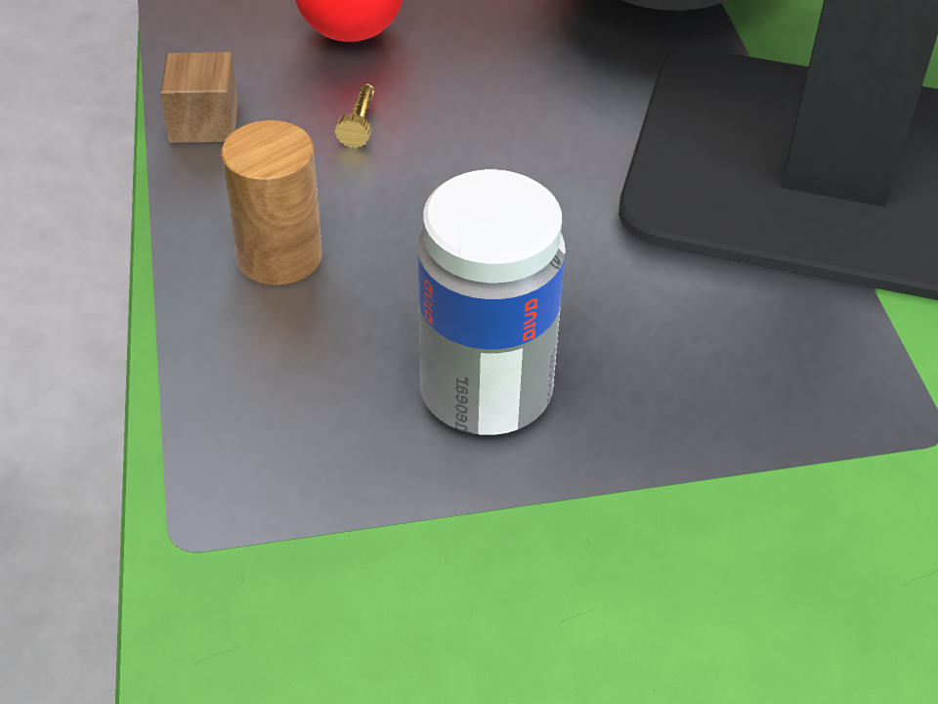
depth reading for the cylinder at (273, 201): 68.8 cm
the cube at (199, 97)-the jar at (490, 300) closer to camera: the jar
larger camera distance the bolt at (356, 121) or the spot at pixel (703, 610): the bolt at (356, 121)
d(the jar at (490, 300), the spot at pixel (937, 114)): 36.0 cm
